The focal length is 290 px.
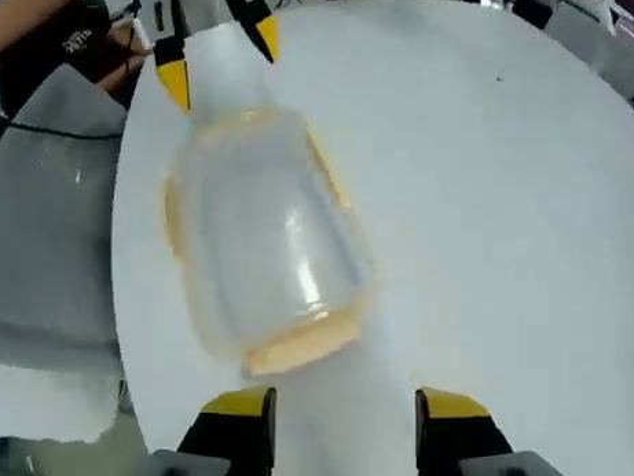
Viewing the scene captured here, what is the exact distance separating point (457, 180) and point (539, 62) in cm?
54.2

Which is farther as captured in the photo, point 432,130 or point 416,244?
point 432,130

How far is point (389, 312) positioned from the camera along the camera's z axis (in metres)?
0.209

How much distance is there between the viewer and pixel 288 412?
0.594 feet

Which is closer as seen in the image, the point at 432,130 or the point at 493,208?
the point at 493,208

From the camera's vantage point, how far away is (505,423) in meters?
0.155

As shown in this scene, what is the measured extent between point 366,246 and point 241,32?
566mm

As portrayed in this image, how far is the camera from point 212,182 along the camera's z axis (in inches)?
11.28

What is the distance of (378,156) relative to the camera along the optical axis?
28.4cm

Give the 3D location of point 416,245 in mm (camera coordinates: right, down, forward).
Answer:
(83, 6, 234)

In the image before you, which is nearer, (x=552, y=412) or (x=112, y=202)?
(x=552, y=412)

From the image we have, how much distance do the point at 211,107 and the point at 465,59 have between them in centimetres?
42.9

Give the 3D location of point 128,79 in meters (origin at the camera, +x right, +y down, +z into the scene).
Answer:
(-0.549, -0.468, 0.617)

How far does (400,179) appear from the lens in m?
0.269

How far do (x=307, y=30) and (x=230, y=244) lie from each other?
47.0 cm

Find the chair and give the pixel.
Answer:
[33,245]

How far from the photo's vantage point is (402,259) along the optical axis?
22.9 cm

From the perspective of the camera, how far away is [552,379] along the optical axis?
0.164 metres
